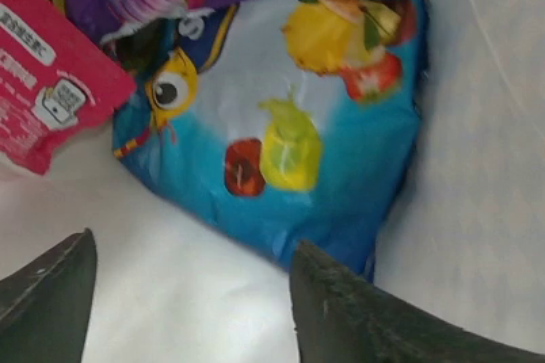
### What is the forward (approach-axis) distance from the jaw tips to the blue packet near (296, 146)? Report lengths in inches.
The gripper's remaining advance to be level with the blue packet near (296, 146) is 3.4 inches.

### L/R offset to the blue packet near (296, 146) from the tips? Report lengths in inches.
The TCP must translate sideways to align with the blue packet near (296, 146), by 1.8 inches right.

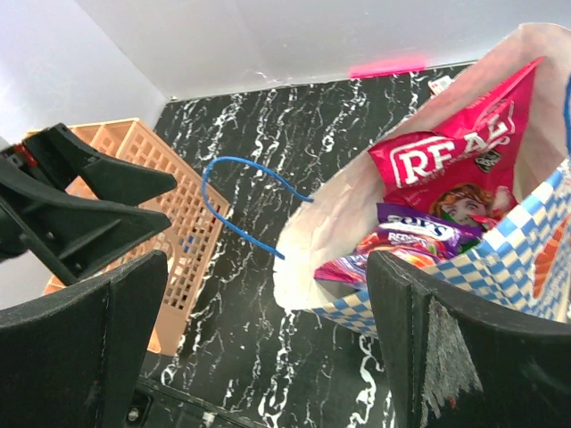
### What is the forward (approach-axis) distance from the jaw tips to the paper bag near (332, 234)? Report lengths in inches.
The gripper's remaining advance to be level with the paper bag near (332, 234) is 7.0 inches.

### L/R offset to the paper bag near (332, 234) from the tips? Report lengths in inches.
The TCP must translate sideways to align with the paper bag near (332, 234), by 2.7 inches right.

